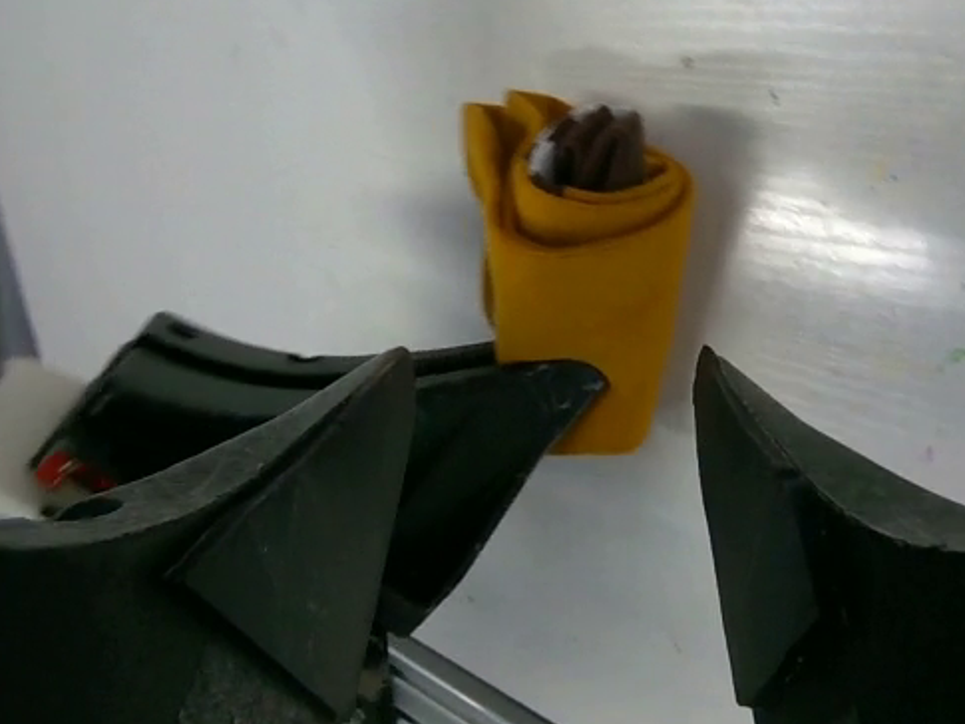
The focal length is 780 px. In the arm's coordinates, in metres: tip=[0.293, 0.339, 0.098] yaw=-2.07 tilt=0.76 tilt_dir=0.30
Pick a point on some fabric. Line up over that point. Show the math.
Fabric: at (583, 275)
Where the gripper would land: (745, 247)
Offset right in the picture ≈ -0.023 m
Offset up in the picture ≈ 0.000 m
Picture right, in the arm's axes = (cos(yaw), sin(yaw)) = (cos(-2.07), sin(-2.07)) = (-0.479, -0.878)
Picture up, in the arm's axes = (-sin(yaw), cos(yaw)) = (0.878, -0.479)
Move = offset right × picture right + offset up × picture up = -0.023 × (-0.479, -0.878) + 0.000 × (0.878, -0.479) = (0.011, 0.020) m
Target = tip + move = (0.293, 0.339) + (0.011, 0.020) = (0.304, 0.359) m
Distance to move = √(0.011² + 0.020²) = 0.023 m
Lined up before the move (within 0.02 m)? 0.023 ≥ 0.02, so no
